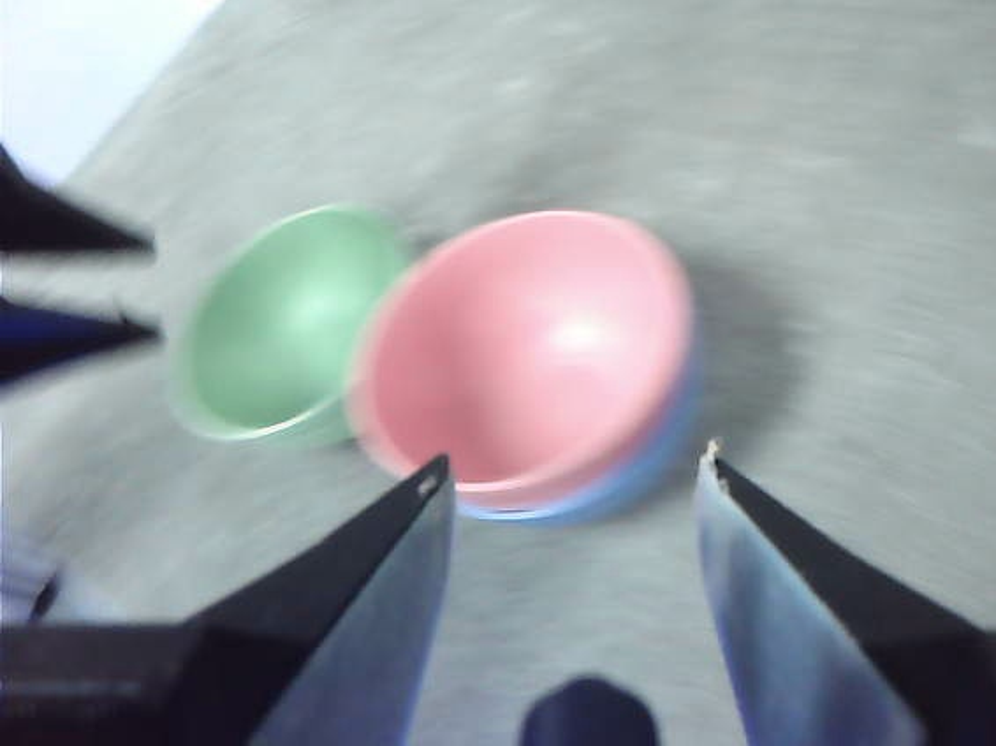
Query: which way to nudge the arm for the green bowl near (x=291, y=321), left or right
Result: left
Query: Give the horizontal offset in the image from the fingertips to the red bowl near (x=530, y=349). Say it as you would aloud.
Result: left by one inch
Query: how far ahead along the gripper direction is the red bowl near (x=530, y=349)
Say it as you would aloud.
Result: ten inches
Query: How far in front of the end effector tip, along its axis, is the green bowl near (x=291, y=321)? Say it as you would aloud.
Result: fourteen inches
